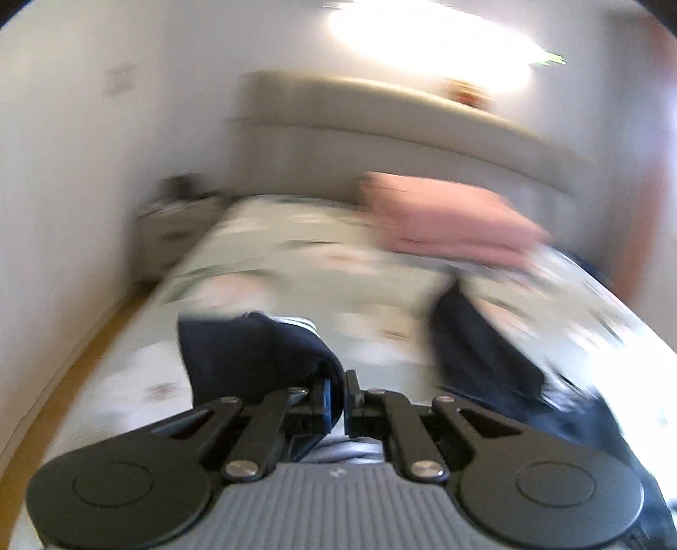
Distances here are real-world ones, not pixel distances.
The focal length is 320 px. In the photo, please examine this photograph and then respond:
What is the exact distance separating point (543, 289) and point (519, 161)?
0.90 metres

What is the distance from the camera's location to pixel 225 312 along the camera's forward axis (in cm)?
57.3

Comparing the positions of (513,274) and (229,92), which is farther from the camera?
(229,92)

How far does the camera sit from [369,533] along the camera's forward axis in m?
0.04

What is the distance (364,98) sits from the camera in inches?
50.48

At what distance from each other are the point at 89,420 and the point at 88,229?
1211 mm

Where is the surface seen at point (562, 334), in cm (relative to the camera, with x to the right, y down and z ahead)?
(59.1, 11.1, 69.3)

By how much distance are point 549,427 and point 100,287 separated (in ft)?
5.86

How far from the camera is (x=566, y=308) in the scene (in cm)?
84.9

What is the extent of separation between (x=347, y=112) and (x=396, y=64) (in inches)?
18.08

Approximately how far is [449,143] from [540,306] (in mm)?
978

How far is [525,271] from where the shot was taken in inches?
42.23

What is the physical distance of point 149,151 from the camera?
4.546ft

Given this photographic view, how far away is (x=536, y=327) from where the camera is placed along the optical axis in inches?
27.84

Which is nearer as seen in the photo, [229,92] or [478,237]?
[478,237]

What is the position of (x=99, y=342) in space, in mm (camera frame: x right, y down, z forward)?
(-1143, 233, 1162)

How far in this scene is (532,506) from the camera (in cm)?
4.3

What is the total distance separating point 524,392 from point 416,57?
5.512 feet

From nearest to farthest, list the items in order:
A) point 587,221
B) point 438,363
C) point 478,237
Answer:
point 438,363
point 478,237
point 587,221

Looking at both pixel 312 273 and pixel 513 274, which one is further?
pixel 513 274

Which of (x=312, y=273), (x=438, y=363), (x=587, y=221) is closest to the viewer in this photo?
(x=438, y=363)

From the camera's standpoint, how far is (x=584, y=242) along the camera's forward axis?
174.5 cm

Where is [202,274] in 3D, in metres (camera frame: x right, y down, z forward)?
(-0.322, -0.043, 0.682)
